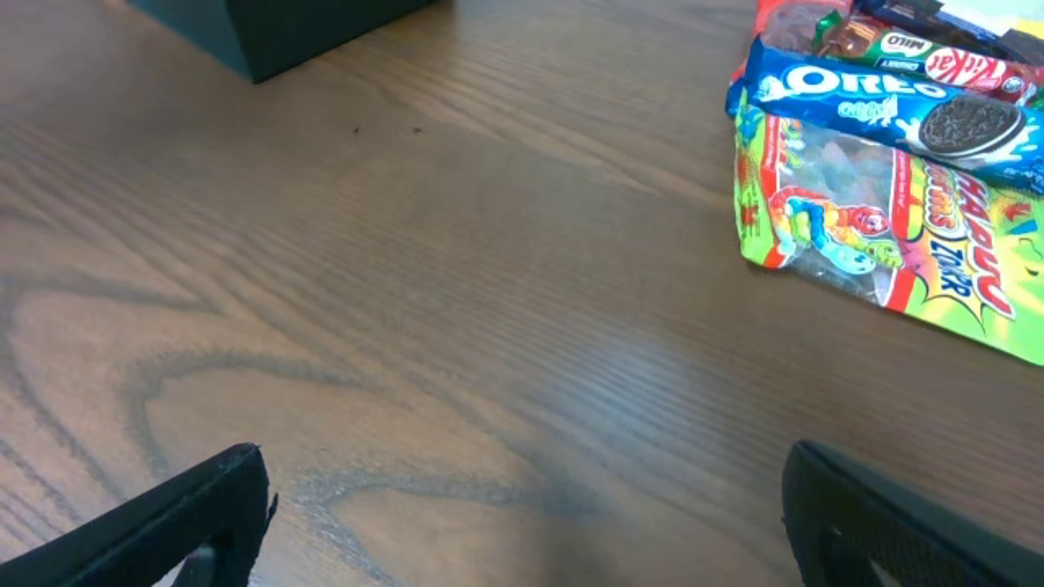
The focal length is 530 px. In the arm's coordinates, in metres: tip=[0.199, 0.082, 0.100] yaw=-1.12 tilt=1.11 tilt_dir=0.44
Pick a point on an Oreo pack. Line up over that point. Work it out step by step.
Oreo pack: at (955, 127)
Where the gripper would land: below the image
Offset right in the image: about 0.251 m
Offset up in the image: about 0.230 m
Image right, in the arm's axes = (cos(yaw), sin(yaw)) = (cos(-1.12), sin(-1.12)) = (0.436, -0.900)
Image up, in the arm's axes = (-sin(yaw), cos(yaw)) = (0.900, 0.436)
Move = offset right * image right + offset up * image up = 0.251 * (0.436, -0.900) + 0.230 * (0.900, 0.436) = (0.316, -0.126) m
Goal = tip + move = (0.199, 0.082) + (0.316, -0.126) = (0.515, -0.044) m
Distance to move = sqrt(0.316^2 + (-0.126)^2) = 0.340 m
Already lined up (within 0.02 m)? 0.340 >= 0.02, so no
